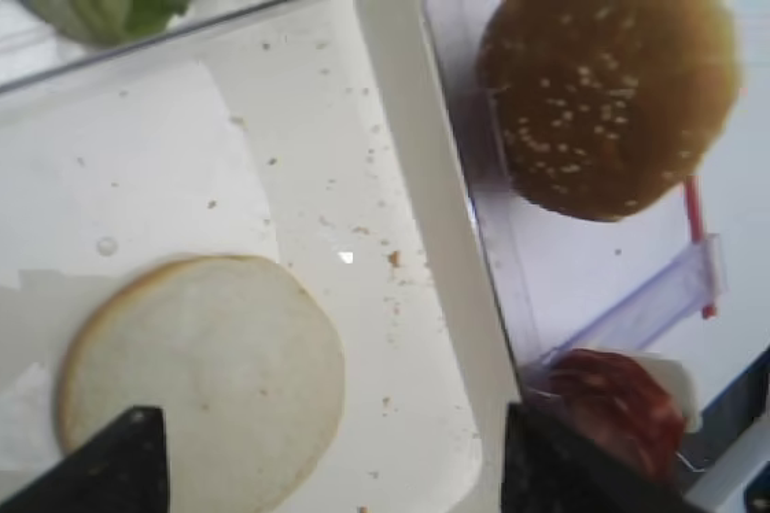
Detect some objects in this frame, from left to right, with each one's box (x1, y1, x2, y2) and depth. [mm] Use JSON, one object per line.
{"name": "white plastic tray", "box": [424, 0, 722, 365], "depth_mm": 327}
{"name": "sesame burger bun", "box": [478, 0, 741, 221], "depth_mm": 216}

